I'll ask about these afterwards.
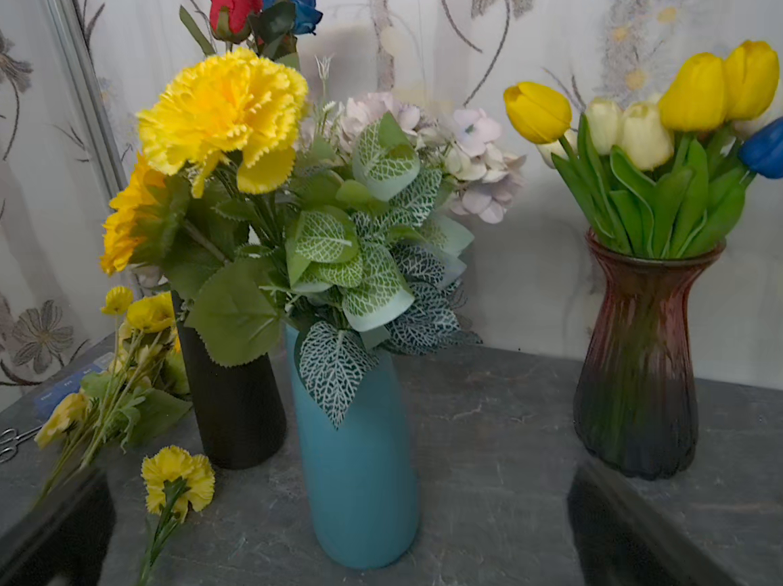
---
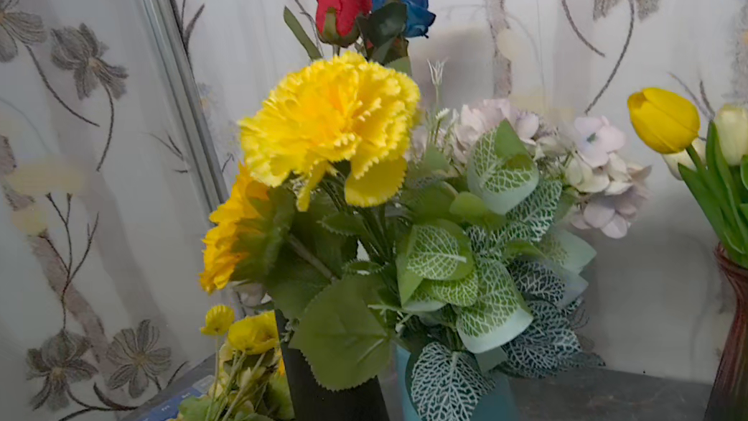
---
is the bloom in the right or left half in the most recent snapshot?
right
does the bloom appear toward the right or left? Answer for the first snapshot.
right
